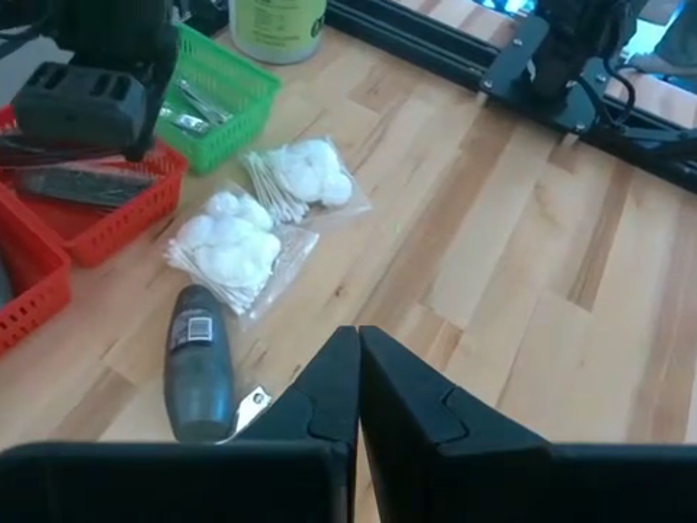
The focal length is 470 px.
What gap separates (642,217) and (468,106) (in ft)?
0.699

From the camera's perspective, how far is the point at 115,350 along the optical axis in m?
0.327

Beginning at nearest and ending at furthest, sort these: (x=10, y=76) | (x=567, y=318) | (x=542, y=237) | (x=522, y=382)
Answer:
(x=522, y=382)
(x=567, y=318)
(x=542, y=237)
(x=10, y=76)

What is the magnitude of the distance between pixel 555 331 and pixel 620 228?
15.2cm

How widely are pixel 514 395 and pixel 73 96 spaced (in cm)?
34.2

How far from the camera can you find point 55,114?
21.3cm

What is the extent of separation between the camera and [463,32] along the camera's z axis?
1.938ft

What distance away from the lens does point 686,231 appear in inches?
19.02

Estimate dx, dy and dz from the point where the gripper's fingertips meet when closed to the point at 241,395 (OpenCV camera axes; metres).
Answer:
(-0.079, 0.074, 0.216)

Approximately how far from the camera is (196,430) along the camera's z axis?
10.84 inches

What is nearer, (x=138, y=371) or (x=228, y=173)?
(x=138, y=371)

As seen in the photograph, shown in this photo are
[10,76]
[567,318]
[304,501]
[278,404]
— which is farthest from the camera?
[10,76]

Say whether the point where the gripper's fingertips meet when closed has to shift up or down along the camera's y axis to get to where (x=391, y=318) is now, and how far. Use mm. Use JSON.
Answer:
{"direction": "down", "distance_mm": 26}

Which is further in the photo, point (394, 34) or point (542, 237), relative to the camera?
point (394, 34)

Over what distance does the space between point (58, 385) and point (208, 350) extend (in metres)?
0.110

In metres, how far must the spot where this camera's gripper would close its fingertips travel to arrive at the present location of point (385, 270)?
0.294

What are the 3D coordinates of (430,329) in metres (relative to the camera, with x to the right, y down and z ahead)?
(0.064, 0.054, 0.378)

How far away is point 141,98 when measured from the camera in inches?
9.17

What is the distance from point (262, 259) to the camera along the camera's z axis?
363 mm

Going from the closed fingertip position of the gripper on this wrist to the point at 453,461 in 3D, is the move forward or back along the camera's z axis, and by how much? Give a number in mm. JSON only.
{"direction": "back", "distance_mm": 57}

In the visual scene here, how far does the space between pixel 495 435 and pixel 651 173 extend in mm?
569

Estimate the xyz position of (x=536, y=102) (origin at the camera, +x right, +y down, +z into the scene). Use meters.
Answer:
(0.203, -0.172, 0.522)

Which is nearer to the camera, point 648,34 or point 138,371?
point 138,371

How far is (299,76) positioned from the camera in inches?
20.76

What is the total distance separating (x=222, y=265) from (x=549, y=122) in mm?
383

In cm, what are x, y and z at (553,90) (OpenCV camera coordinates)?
(21.7, -18.1, 51.2)

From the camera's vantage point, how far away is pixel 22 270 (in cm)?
34.0
